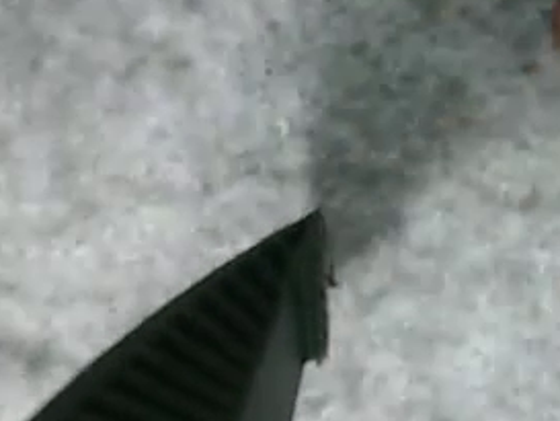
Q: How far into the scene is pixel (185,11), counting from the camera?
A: 10.3 cm
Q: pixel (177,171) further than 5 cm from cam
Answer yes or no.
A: yes
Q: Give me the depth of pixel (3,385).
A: 13.7 cm
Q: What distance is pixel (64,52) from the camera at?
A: 10.8 cm
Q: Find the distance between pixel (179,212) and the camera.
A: 11.7 cm
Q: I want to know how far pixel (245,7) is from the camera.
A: 10.2 cm
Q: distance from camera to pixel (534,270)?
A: 11.6 cm
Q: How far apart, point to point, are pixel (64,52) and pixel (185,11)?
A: 1.5 cm
